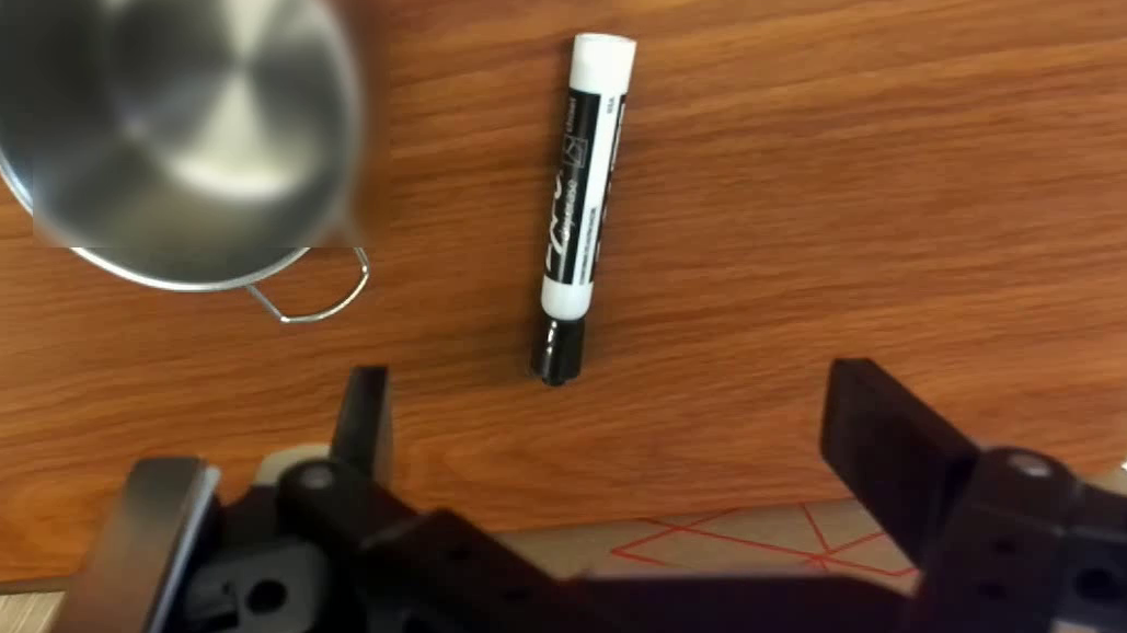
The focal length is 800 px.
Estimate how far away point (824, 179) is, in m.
0.27
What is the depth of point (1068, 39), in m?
0.25
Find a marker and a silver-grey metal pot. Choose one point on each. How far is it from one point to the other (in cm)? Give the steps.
Marker: pixel (600, 65), depth ≈ 24.6 cm
Silver-grey metal pot: pixel (168, 98), depth ≈ 26.1 cm
Difference in the image plane ≈ 13.8 cm
Depth difference = 26.1 - 24.6 = 1.5 cm
Total distance = sqrt(difference in the image plane^2 + depth difference^2) = sqrt(13.8^2 + 1.5^2) = 13.9 cm
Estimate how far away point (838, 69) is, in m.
0.25
